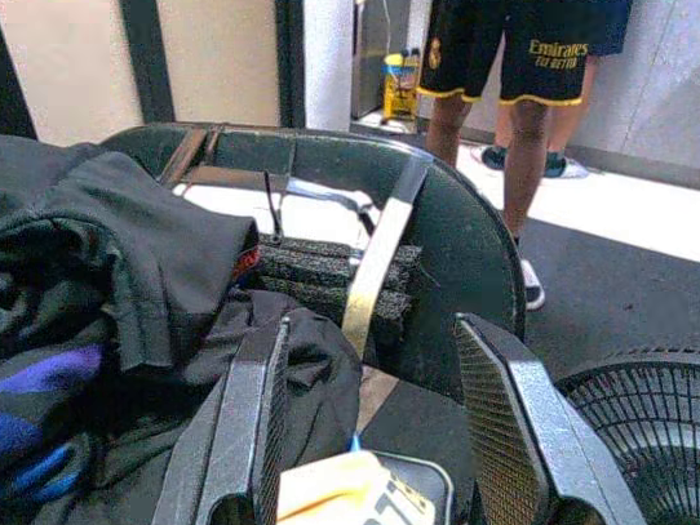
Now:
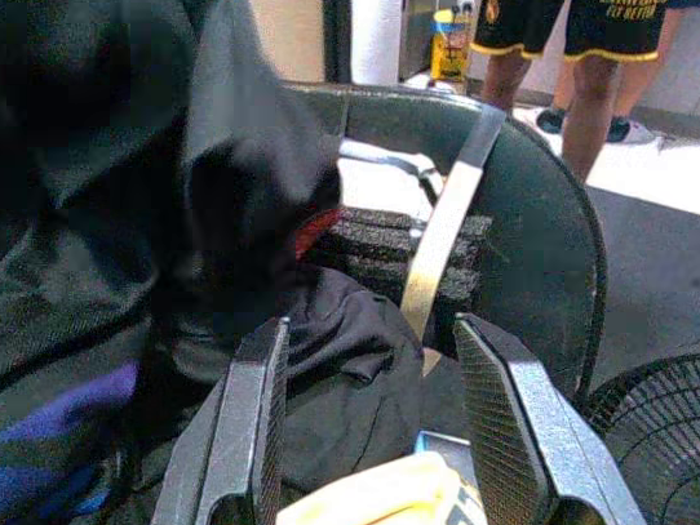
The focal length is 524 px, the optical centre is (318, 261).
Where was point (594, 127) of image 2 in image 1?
[531, 163]
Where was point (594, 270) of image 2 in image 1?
[513, 293]
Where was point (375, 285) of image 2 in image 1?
[318, 308]
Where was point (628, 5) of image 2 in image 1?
[554, 57]
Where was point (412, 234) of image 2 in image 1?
[351, 262]
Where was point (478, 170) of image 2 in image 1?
[409, 206]
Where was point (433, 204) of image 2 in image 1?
[370, 235]
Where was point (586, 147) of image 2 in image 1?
[525, 182]
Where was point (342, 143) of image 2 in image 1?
[289, 182]
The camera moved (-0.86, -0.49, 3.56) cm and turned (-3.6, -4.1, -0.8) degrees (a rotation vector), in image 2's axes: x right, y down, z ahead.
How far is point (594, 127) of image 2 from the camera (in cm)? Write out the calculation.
Match in image 1: (531, 163)
Lens distortion: small
Without the rotation = (531, 163) rotated by (3.6, 4.1, 0.8) degrees = (581, 128)
Shift in x = 581 - 594 = -13 px
Pixels from centre = 581 - 318 = 263 px
Depth = (focal length * move right - pixels from centre * move ahead) / shift = (524 * (-0.86) - 263 * 3.56) / (-13) = (-450.64 - 936.28) / (-13) = -1386.92 / (-13) = 106.7 cm
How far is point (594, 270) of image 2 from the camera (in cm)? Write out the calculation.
Match in image 1: (513, 293)
Lens distortion: small
Without the rotation = (513, 293) rotated by (3.6, 4.1, 0.8) degrees = (556, 264)
Shift in x = 556 - 594 = -38 px
Pixels from centre = 556 - 318 = 238 px
Depth = (focal length * move right - pixels from centre * move ahead) / shift = (524 * (-0.86) - 238 * 3.56) / (-38) = (-450.64 - 847.28) / (-38) = -1297.92 / (-38) = 34.2 cm
